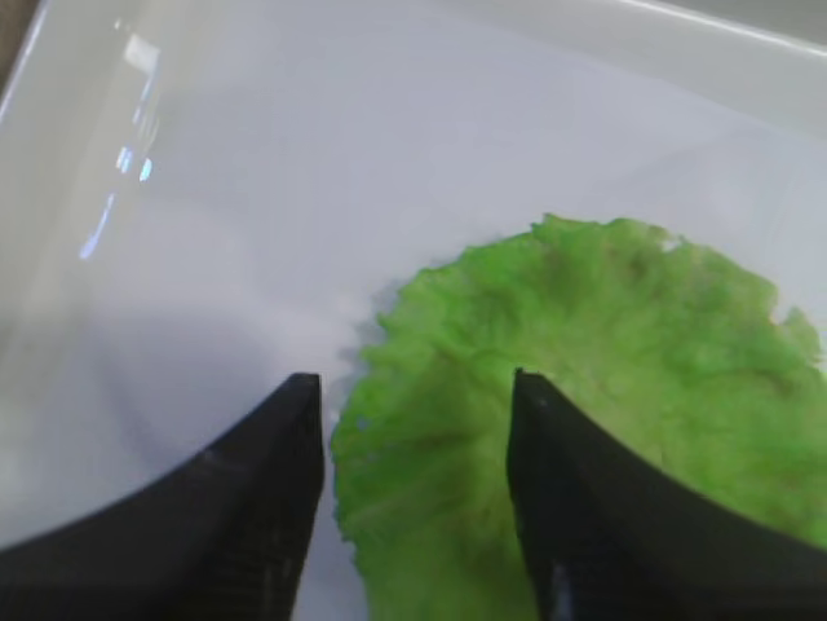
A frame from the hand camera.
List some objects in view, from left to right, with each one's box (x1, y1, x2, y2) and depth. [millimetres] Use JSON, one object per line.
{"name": "white plastic tray", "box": [0, 0, 827, 545], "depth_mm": 189}
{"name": "green lettuce leaf", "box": [332, 216, 827, 621], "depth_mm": 148}

